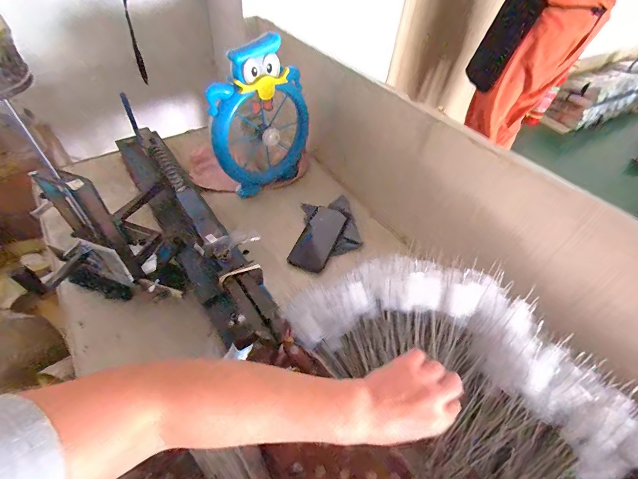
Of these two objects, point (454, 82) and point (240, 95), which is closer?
point (240, 95)

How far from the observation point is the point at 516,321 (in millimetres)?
406

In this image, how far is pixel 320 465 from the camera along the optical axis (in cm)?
38.5

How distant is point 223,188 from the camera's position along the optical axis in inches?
30.91

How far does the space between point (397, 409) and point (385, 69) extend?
1670mm

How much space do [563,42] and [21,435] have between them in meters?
1.847

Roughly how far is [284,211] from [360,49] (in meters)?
1.011

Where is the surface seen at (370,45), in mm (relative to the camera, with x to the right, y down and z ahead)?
(234, -876, 1470)

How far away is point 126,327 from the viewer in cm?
56.9

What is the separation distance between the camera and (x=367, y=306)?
0.457 m

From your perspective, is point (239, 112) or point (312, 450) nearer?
point (312, 450)

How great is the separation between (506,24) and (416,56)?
0.406 m

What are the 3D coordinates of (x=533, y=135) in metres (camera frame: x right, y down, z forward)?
(1.520, -0.733, 2.305)

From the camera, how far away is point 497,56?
1.456 m

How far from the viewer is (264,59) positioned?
0.601 m

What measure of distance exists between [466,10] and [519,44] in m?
0.407

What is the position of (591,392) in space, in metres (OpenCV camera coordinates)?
(0.316, 0.177, 0.379)

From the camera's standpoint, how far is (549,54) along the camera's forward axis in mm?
1341

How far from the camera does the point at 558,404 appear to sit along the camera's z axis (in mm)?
383

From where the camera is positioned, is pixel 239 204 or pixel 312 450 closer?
pixel 312 450

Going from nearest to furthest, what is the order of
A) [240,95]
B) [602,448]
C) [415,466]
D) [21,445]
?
[21,445] < [602,448] < [415,466] < [240,95]

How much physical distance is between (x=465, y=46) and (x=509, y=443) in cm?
195.6

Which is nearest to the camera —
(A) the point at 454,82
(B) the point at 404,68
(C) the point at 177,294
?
(C) the point at 177,294
